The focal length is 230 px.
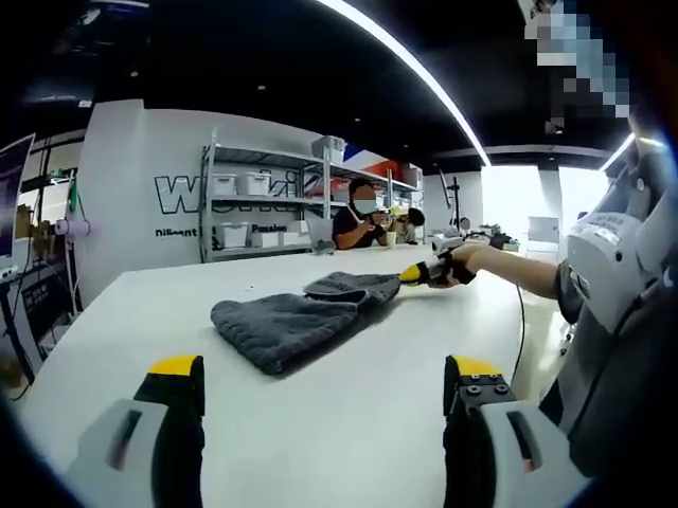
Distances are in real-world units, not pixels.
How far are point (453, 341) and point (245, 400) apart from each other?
0.275m

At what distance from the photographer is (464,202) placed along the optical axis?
5408 millimetres

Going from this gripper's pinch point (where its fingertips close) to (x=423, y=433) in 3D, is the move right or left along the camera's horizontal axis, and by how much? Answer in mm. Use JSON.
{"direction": "right", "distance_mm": 75}

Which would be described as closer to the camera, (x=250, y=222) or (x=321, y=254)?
(x=321, y=254)

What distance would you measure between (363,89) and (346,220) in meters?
2.125

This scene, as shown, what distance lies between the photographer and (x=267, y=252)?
2888mm

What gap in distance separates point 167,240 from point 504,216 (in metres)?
6.975

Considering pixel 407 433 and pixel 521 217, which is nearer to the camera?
pixel 407 433

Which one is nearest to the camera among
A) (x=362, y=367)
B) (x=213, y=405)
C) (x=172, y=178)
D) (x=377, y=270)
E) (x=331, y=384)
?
(x=213, y=405)

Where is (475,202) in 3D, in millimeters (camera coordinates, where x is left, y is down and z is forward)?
(-3974, -1482, 5166)

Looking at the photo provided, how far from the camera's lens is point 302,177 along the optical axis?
10.790 feet

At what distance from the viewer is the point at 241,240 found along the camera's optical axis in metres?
2.343

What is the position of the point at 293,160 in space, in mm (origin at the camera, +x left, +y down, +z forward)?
(497, -1247, 2702)

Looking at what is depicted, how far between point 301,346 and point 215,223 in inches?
106.71

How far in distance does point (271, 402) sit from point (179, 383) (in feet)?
0.417

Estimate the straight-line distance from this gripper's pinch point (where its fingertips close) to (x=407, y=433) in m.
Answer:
0.110

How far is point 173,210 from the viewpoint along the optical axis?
2.114m

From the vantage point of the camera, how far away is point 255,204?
9.399 ft

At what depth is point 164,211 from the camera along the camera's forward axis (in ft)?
6.689

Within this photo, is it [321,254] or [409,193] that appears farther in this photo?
[409,193]

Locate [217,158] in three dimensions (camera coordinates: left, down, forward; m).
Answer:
(1.374, -1.175, 2.251)

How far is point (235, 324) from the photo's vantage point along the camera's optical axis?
0.875ft

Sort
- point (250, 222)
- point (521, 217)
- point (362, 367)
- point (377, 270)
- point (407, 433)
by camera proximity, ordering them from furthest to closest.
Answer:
1. point (521, 217)
2. point (250, 222)
3. point (377, 270)
4. point (362, 367)
5. point (407, 433)

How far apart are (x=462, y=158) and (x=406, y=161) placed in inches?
70.09

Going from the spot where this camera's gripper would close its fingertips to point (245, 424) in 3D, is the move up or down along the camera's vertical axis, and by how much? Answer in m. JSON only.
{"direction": "down", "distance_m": 0.090}

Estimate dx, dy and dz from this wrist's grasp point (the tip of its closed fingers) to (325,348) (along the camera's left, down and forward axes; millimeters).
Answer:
(6, 72, 153)

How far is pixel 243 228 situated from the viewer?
2328mm
